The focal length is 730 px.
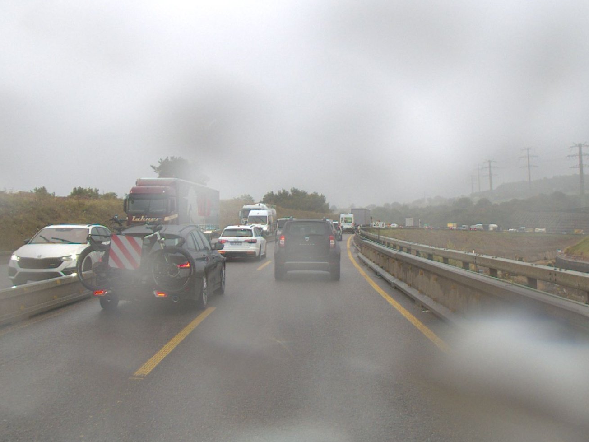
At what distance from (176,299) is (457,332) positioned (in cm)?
421

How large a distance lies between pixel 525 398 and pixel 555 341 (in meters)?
0.57

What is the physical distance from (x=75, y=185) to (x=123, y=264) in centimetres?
132

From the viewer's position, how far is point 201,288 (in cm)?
1109

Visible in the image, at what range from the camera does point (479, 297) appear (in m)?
9.00

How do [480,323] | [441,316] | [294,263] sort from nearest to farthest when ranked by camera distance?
[480,323]
[441,316]
[294,263]

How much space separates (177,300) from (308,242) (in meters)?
8.17

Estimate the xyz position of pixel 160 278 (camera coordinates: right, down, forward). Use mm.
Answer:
(-2018, 822, 11003)

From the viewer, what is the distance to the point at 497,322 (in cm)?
846

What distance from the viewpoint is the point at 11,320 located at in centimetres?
1049

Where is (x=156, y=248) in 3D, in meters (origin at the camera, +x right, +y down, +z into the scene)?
(-2.09, 0.40, 11.04)

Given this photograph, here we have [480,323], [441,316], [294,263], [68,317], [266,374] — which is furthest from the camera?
[294,263]

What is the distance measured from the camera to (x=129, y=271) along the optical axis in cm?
1093

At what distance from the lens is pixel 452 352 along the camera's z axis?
8475 mm

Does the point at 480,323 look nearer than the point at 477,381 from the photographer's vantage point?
No

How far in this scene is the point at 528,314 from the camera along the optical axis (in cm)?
739

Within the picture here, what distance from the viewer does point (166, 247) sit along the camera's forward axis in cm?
1109

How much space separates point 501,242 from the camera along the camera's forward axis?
30.2ft

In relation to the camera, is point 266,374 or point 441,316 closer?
point 266,374

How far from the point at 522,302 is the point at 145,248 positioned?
581cm

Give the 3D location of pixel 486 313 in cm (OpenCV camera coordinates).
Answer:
(224, 103, 848)

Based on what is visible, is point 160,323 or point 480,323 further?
point 160,323

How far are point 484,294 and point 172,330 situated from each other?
465cm
